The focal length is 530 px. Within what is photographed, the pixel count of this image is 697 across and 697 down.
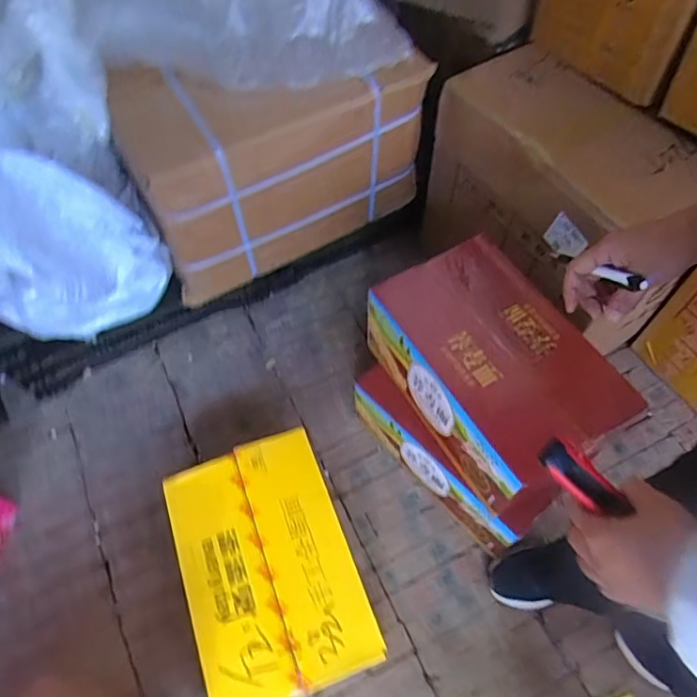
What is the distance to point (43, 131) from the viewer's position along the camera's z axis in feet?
2.62

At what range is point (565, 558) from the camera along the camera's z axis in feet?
3.17

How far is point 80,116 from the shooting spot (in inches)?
31.64

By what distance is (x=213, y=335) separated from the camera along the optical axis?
123.4 centimetres

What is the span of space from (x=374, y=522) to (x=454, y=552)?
0.16 meters

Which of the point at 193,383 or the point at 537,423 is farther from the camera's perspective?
the point at 193,383

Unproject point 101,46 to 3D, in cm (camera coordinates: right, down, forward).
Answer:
(-36.8, -45.0, 79.8)

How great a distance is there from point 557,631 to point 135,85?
116.6 cm

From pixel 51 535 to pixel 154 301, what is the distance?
502mm

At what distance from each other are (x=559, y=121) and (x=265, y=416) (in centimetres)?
78.9

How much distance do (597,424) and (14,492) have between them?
3.502 feet

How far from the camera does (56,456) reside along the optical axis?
1.12 m

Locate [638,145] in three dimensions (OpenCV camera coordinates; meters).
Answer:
(0.479, -0.336, 0.883)

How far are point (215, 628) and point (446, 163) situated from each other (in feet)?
3.19

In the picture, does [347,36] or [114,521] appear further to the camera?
[114,521]

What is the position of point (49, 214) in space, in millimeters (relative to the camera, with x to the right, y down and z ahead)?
(-436, -195, 779)

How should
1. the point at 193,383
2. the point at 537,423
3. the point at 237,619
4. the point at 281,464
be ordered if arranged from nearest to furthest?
the point at 537,423, the point at 237,619, the point at 281,464, the point at 193,383

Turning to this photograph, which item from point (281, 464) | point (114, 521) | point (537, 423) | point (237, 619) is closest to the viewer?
point (537, 423)

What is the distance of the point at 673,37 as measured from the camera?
82.5 cm

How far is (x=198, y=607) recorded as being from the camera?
84.0 centimetres

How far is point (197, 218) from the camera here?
912 millimetres

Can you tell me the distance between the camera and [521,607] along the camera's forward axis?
961 millimetres
